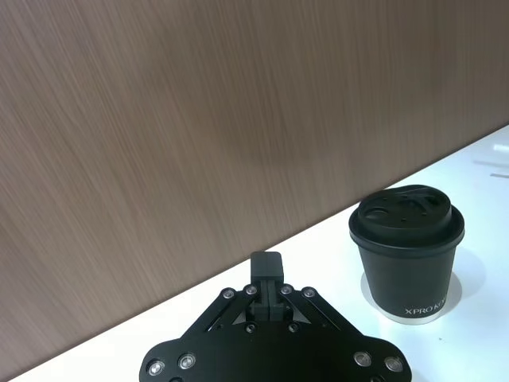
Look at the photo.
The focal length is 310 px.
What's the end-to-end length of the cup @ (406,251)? 112 millimetres
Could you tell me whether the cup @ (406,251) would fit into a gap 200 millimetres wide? Yes
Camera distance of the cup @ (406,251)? 231 millimetres
